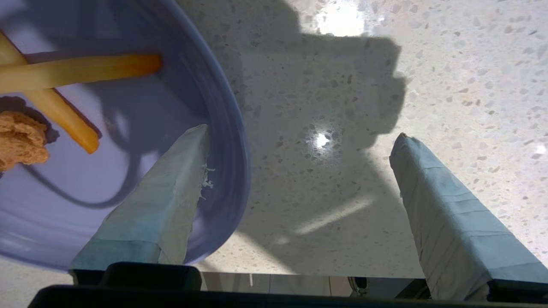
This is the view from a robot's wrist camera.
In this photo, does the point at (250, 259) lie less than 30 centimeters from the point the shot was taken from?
yes
